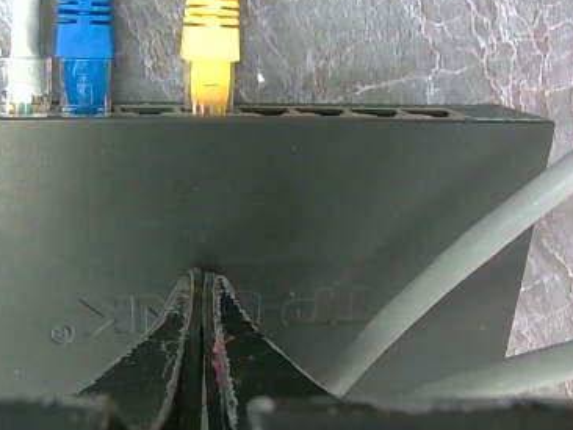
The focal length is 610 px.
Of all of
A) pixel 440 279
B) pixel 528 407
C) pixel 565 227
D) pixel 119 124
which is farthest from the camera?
pixel 565 227

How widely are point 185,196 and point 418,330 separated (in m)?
0.073

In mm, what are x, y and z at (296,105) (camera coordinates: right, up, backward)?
(2, 29, -162)

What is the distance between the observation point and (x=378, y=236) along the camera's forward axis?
15.6 centimetres

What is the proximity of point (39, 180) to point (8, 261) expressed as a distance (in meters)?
0.021

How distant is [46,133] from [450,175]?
0.096 metres

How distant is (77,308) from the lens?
14.4cm

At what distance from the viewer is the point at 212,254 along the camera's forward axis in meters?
0.148

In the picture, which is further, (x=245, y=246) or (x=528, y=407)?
(x=245, y=246)

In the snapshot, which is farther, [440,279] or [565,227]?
[565,227]

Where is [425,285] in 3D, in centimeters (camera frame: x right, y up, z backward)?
(3.5, -1.8, -16.2)

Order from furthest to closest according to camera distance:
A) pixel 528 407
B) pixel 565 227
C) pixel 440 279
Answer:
1. pixel 565 227
2. pixel 440 279
3. pixel 528 407

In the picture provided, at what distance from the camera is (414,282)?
0.534 ft

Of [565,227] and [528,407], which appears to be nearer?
[528,407]

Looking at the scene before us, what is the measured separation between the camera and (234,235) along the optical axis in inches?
5.80

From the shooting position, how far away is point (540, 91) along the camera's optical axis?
18.5 centimetres

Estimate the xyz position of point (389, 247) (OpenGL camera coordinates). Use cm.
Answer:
(2.5, -0.8, -15.8)

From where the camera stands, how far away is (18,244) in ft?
0.443

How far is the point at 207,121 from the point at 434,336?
85mm

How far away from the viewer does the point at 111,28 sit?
0.139 metres

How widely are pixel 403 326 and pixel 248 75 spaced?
0.077 meters

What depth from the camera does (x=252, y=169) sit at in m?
0.143

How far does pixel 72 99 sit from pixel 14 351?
0.208 feet
